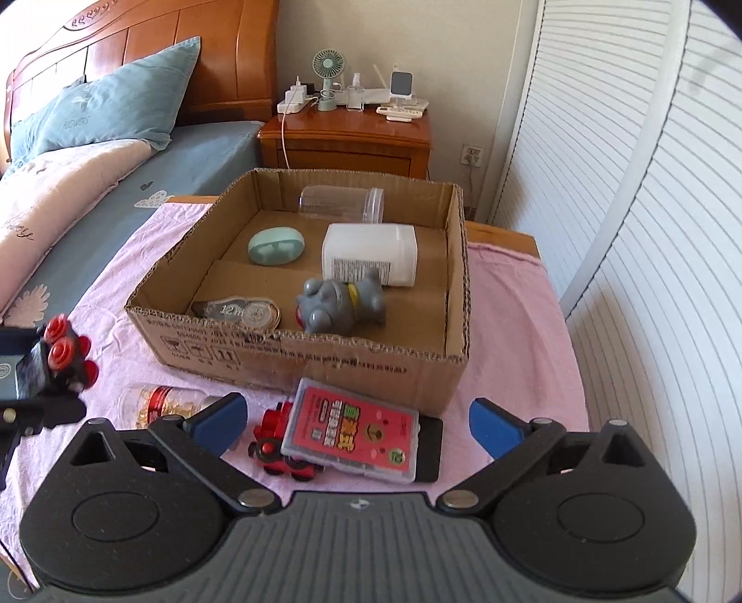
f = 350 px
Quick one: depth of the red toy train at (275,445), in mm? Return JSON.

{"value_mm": 212}

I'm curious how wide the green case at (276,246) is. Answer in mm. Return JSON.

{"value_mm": 60}

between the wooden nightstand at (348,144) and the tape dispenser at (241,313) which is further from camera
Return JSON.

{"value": "wooden nightstand"}

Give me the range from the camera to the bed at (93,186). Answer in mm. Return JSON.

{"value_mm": 609}

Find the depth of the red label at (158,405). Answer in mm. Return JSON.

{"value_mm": 208}

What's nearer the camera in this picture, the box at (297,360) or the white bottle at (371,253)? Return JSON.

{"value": "box"}

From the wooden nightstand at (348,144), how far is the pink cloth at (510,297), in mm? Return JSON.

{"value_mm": 688}

